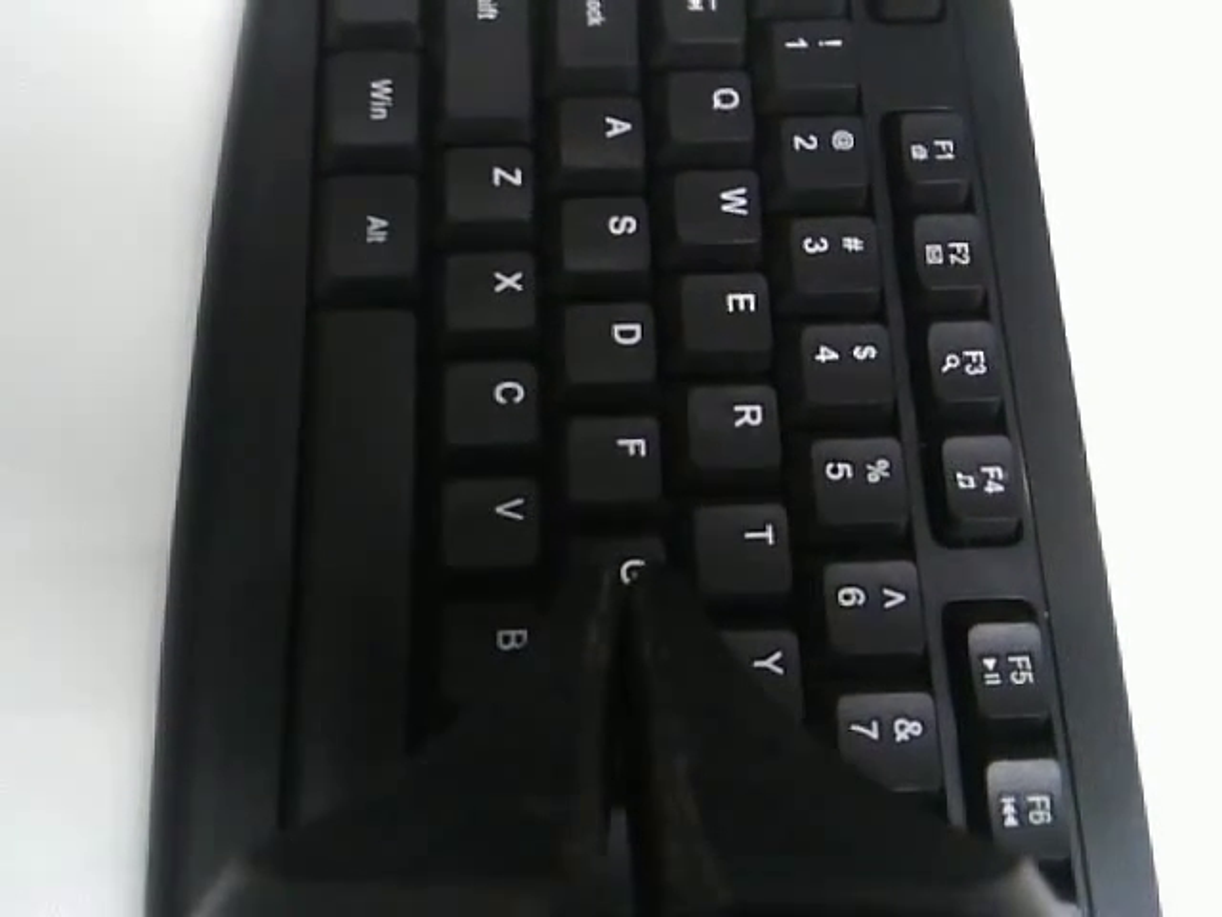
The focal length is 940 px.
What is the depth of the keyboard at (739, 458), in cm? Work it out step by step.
Physical size ≈ 14.4 cm
Edges: (184, 458), (1083, 458)
Size in the image = 1083 - 184 = 899 px
Depth = focal length · physical size / size in the image = 940 · 14.4 / 899 = 15.1 cm
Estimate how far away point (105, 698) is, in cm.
15.1
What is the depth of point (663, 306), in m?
0.155
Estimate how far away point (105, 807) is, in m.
0.147
